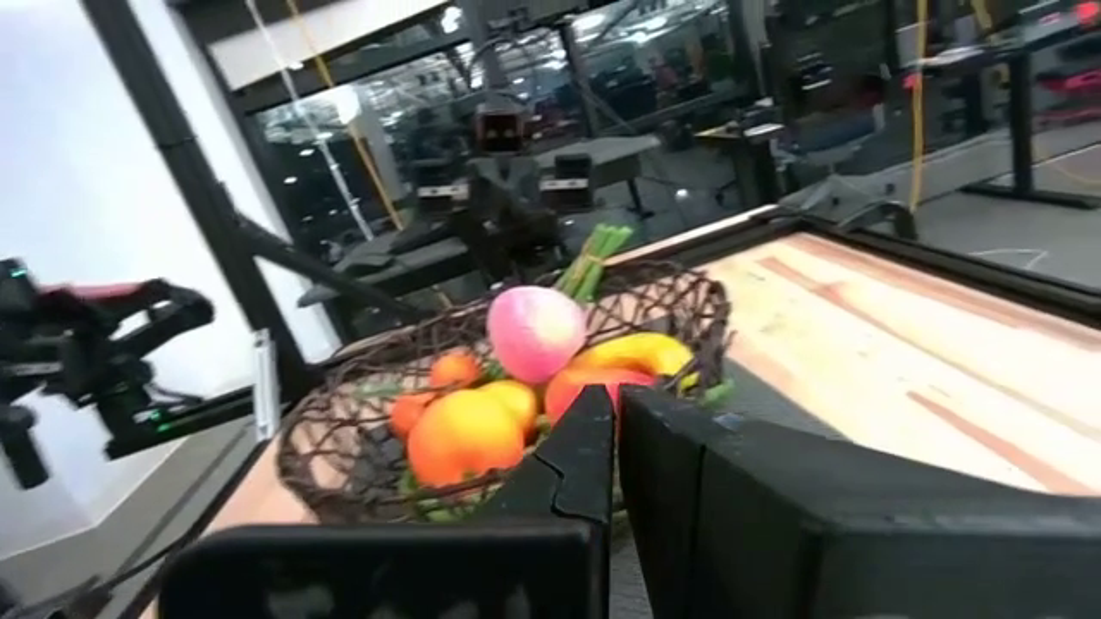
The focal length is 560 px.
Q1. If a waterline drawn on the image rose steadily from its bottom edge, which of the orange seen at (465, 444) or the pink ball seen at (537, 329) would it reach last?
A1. The pink ball

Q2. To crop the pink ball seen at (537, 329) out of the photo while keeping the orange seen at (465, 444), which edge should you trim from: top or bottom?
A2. Top

